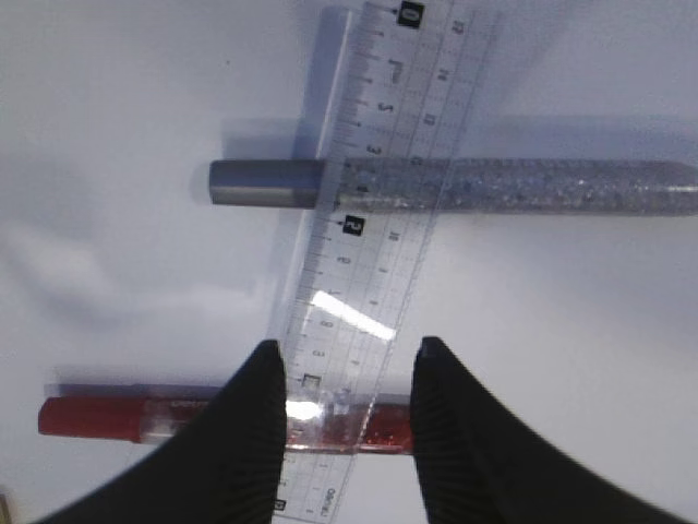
From where the picture was taken, pixel (348, 63) is about 13 cm away.
Out of pixel (418, 123) and pixel (80, 334), the one further from the camera is pixel (80, 334).
Pixel (348, 63) lies at a distance from pixel (80, 334) of about 12 cm.
The range from the camera to pixel (255, 226) is 15 cm.
